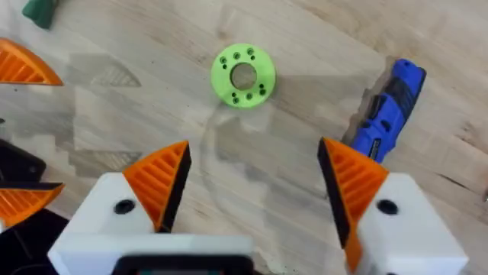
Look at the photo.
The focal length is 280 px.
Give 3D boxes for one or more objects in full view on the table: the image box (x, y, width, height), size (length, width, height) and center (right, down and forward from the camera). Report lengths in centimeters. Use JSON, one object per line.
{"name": "blue cordless screwdriver", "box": [351, 59, 75, 104], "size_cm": [13.4, 4.9, 4.4], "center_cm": [19.5, -3.8, 38.2]}
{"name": "lime green ring", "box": [211, 44, 65, 64], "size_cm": [8.6, 8.4, 2.1], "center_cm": [0.0, -8.6, 39.1]}

